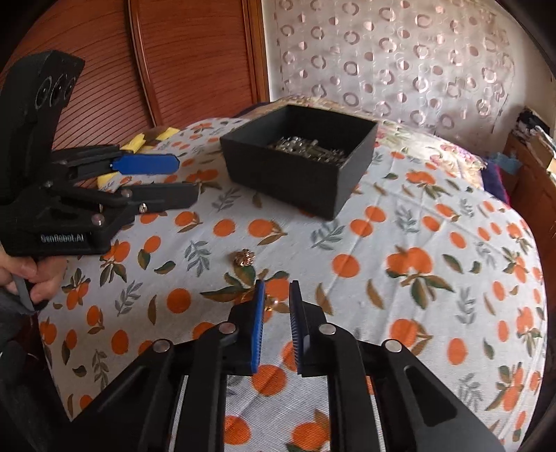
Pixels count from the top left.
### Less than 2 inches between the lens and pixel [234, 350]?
No.

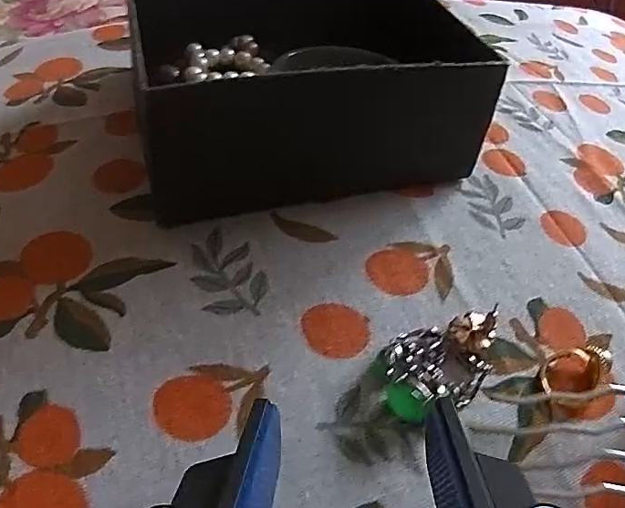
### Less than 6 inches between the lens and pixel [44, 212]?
No.

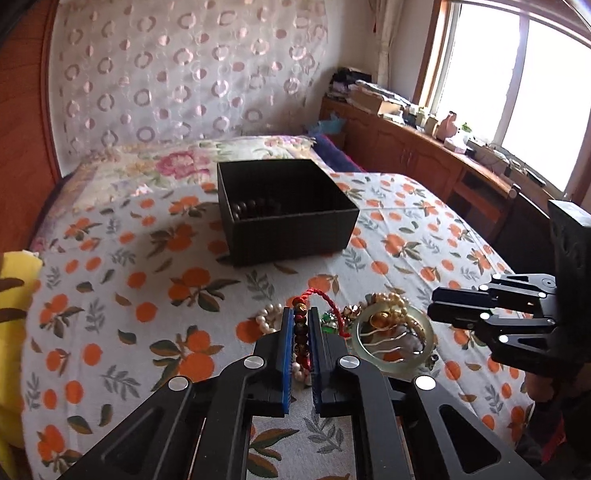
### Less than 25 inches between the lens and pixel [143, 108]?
No.

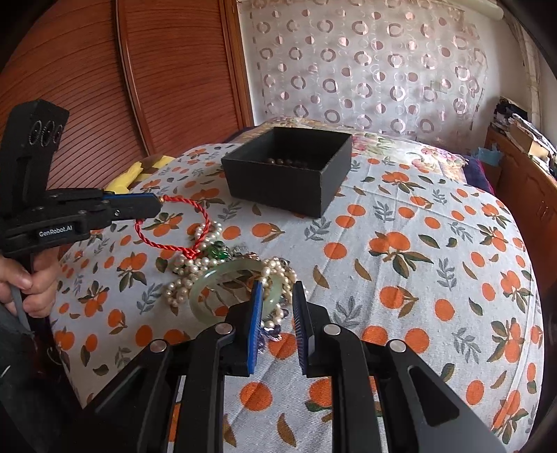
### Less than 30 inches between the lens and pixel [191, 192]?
Yes.

